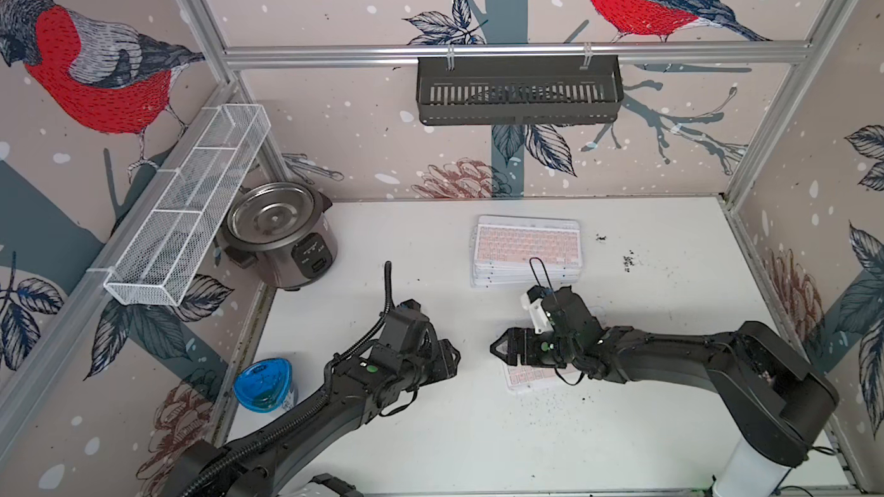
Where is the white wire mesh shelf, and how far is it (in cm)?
(178, 219), 77.3 cm
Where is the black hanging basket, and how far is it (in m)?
(451, 90), 0.957 m
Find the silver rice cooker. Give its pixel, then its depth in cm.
(280, 229), 100.6 cm
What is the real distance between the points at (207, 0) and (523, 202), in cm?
81.4
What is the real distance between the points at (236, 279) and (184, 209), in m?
0.24
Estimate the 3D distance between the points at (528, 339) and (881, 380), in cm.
60.0
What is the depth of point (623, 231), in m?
1.17
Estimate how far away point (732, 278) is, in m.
1.08
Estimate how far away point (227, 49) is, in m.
0.94
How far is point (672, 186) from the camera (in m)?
1.26
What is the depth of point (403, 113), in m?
1.09
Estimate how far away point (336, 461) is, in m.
0.80
